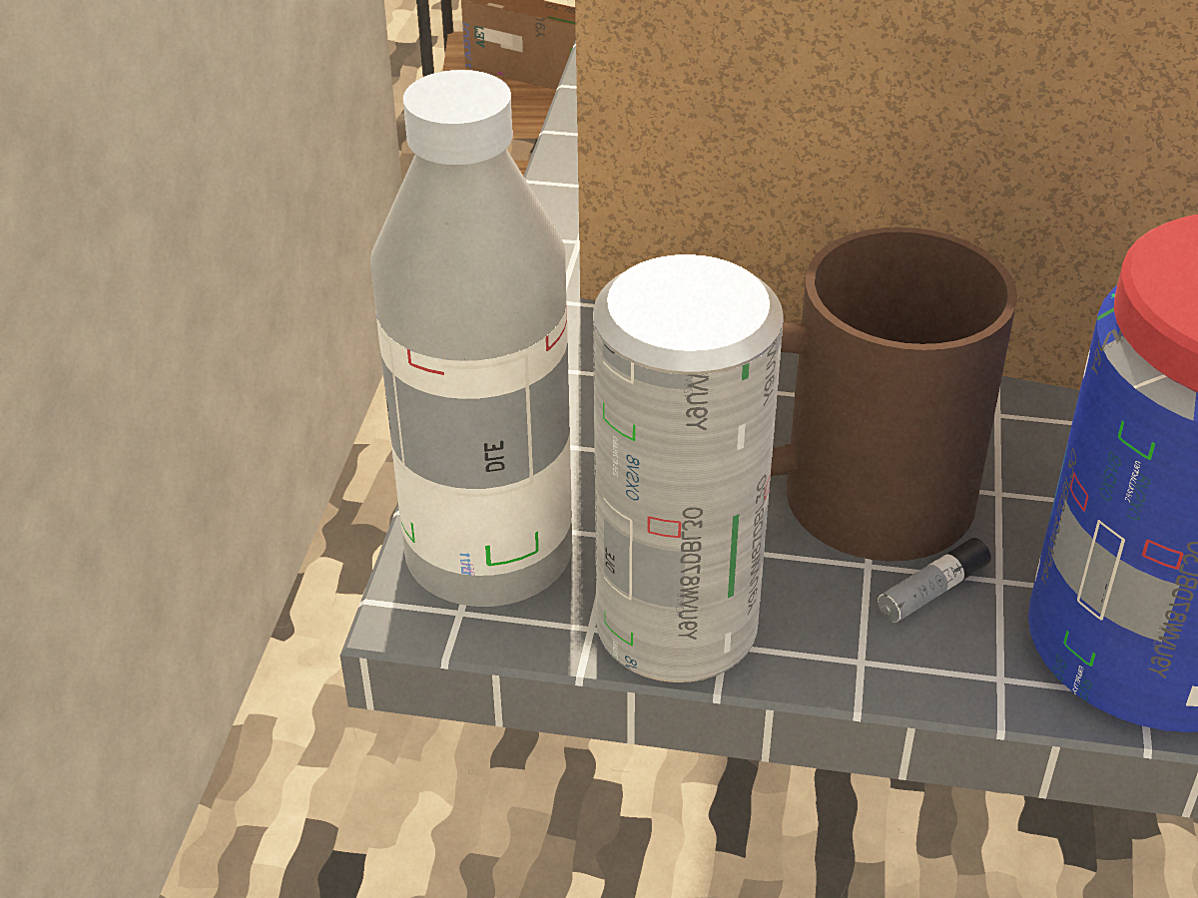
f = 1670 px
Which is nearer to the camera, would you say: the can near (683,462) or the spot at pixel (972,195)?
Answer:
the can near (683,462)
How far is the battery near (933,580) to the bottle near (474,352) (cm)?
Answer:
17.7 centimeters
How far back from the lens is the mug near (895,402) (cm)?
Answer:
52.8 centimeters
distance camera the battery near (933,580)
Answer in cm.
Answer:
55.3 centimeters
